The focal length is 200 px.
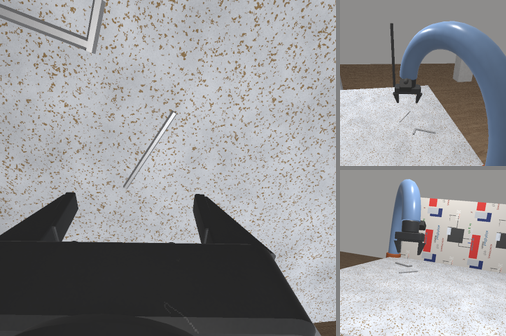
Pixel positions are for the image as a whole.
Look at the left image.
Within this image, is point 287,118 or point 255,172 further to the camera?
point 255,172

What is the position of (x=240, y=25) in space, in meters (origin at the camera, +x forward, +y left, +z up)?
(0.147, -0.050, 0.100)

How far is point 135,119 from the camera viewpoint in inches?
6.64

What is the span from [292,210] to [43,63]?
0.886 ft

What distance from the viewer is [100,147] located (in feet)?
0.578

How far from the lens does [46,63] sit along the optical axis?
143mm

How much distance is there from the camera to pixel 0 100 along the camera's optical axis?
150mm

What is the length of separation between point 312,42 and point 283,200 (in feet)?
0.469

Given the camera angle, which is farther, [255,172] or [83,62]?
[255,172]

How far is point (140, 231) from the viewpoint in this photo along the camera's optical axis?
22.5cm

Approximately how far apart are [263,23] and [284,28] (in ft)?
0.055

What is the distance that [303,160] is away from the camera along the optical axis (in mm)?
204

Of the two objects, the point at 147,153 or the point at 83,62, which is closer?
the point at 83,62

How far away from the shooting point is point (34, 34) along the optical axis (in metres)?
0.134

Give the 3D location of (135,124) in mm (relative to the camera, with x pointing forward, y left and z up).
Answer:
(170, 28, 36)

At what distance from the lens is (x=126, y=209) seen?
0.686 feet

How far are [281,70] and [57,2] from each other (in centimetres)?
16.7
